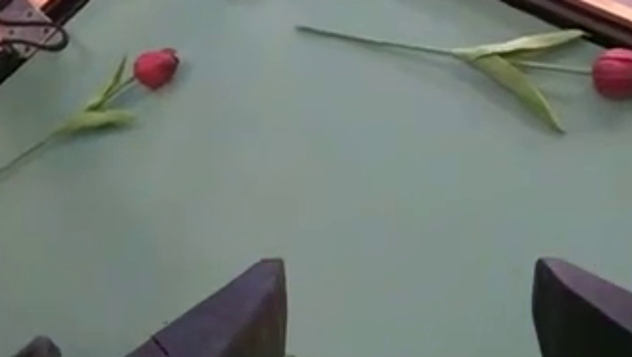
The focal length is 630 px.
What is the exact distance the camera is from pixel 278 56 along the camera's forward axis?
0.603 m

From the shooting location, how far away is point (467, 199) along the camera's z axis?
45.0cm

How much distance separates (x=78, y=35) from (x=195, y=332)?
74.5 centimetres

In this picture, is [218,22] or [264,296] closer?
[264,296]

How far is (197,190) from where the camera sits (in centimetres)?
56.1

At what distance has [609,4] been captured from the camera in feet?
1.552

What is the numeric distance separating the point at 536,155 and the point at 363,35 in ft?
0.682

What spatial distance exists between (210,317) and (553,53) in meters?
0.457

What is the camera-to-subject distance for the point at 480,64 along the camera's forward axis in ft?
1.622

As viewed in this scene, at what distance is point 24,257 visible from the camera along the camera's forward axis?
23.79 inches

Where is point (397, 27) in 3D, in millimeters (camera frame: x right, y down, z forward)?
(75, -135, 560)

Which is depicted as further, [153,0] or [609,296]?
[153,0]

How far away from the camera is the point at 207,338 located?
7.4 cm

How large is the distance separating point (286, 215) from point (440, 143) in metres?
0.136

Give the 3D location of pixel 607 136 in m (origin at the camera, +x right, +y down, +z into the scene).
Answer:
(0.208, -0.030, 0.428)

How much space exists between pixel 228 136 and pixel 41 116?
249mm

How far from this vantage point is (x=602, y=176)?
0.417m

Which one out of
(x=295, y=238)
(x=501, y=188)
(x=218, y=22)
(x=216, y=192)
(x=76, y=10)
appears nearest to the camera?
(x=501, y=188)

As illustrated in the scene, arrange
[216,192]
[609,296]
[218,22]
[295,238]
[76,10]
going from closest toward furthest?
[609,296], [295,238], [216,192], [218,22], [76,10]

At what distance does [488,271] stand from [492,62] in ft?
0.558

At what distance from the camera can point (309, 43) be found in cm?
59.5

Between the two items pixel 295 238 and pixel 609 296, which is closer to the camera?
pixel 609 296

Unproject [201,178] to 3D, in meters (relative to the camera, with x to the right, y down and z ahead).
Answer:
(-0.100, 0.000, 0.566)
